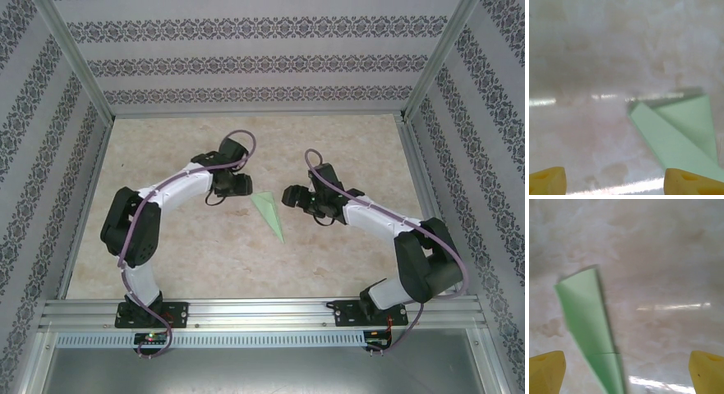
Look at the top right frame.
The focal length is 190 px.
To line up with the paper plane at <680, 136>, the gripper must shift right.
From the lens, the paper plane at <680, 136> is about 17.5 cm away.
